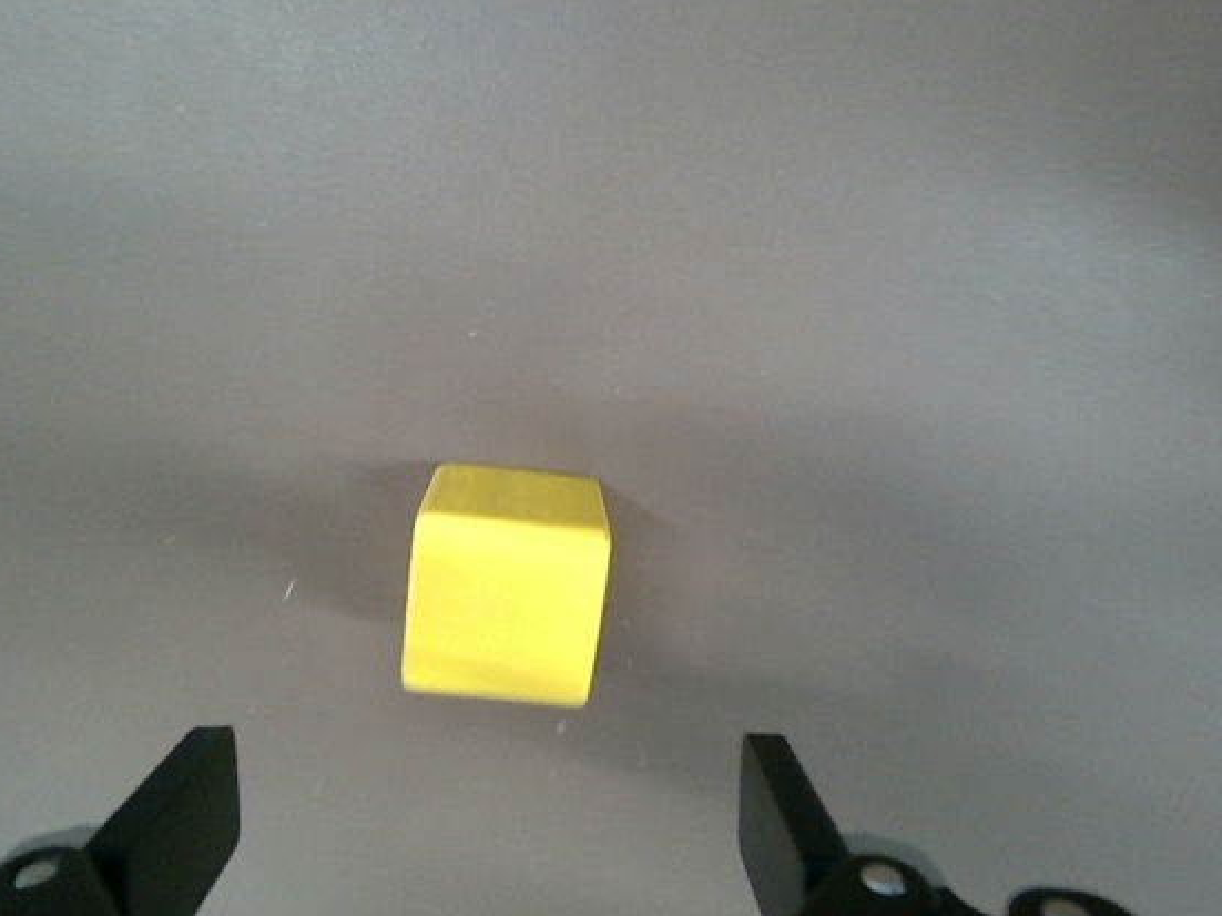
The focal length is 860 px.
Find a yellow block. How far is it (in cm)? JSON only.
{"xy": [511, 551], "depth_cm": 21.7}
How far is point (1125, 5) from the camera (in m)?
0.229
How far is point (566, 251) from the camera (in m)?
0.246
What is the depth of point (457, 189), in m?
0.242
